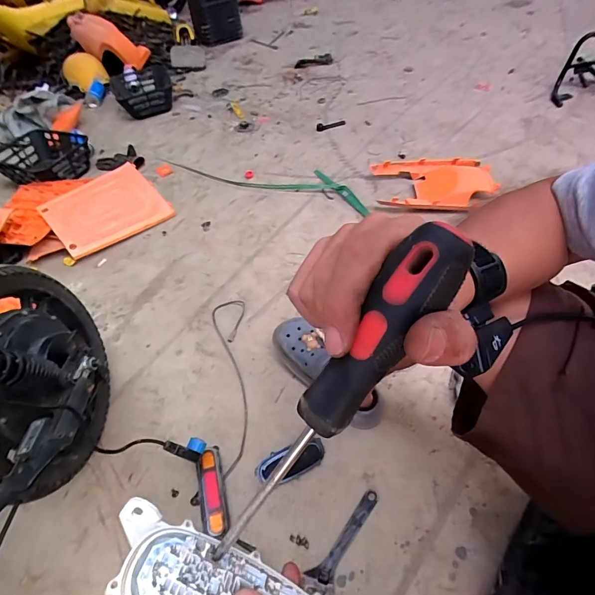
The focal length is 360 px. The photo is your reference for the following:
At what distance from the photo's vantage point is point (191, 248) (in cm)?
110.3

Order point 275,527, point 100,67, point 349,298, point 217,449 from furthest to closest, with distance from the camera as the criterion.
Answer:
1. point 100,67
2. point 217,449
3. point 275,527
4. point 349,298

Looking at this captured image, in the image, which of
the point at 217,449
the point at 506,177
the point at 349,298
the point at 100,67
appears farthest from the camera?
the point at 100,67

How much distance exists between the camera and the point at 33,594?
1.943 ft

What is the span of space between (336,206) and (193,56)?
5.052ft

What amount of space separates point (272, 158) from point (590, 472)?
1.342m

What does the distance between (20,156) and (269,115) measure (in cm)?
102.8

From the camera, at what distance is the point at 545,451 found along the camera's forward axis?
36.3 cm

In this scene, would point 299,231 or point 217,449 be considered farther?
point 299,231

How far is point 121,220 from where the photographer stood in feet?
3.785

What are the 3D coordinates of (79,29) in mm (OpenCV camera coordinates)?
(-1123, -1386, 1878)

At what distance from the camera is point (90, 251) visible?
1.093m

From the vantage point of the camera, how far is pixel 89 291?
1.032 metres

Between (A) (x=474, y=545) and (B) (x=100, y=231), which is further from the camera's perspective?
(B) (x=100, y=231)

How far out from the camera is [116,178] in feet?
3.934

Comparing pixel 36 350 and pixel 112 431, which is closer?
pixel 36 350

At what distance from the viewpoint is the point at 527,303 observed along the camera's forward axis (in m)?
0.331

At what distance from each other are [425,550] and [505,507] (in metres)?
0.158

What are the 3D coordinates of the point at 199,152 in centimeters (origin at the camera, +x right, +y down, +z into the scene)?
(-39.9, -59.0, 148.3)

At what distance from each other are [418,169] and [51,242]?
121.3cm

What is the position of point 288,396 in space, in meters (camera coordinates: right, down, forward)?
(-0.020, 0.211, 0.776)

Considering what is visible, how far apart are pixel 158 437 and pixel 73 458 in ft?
0.500

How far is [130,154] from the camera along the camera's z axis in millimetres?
1486
